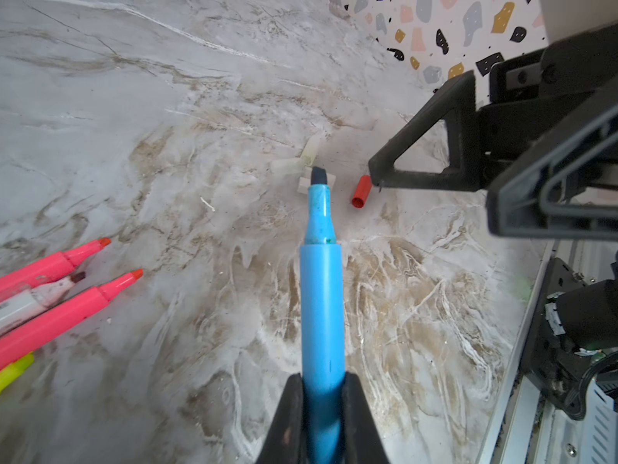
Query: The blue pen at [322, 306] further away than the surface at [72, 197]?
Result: no
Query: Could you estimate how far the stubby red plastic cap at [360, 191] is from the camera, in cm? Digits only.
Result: 29.6
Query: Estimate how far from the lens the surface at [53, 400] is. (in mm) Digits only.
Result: 158
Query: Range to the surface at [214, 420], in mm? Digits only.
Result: 171
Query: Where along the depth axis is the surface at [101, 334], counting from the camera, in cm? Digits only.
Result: 17.9
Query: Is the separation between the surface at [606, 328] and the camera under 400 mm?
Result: yes
